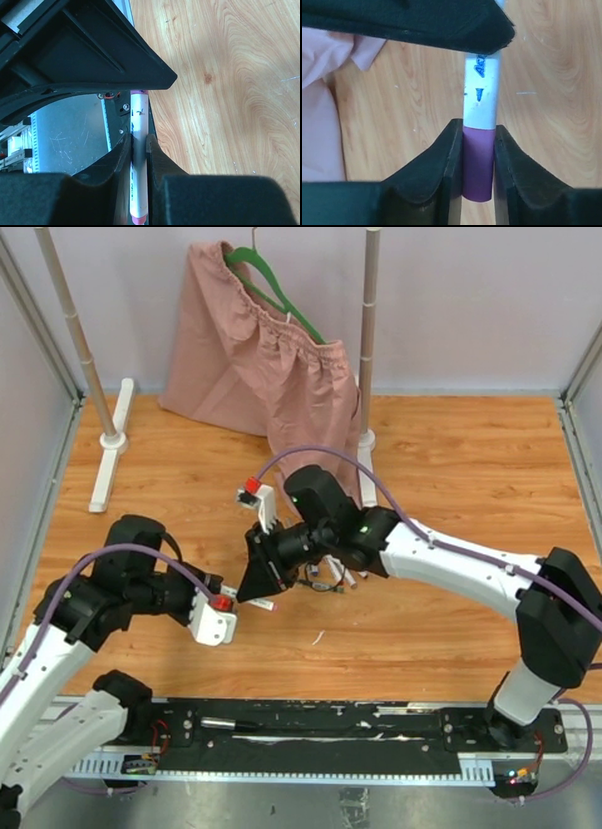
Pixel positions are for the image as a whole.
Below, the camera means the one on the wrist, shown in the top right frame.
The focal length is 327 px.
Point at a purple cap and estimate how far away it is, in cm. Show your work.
Position in the image: (478, 167)
Opposite edges: (478, 129), (478, 202)
Span in pixels = 202 - 129 = 73 px
Physical span ~ 2.9 cm
Distance from the camera = focal length * physical span / span in pixels = 327 * 2.9 / 73 = 13.0 cm
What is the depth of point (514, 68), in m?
0.324
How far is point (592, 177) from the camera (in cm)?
29.8
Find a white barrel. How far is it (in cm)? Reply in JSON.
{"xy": [483, 95], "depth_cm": 11.7}
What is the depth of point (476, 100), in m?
0.117
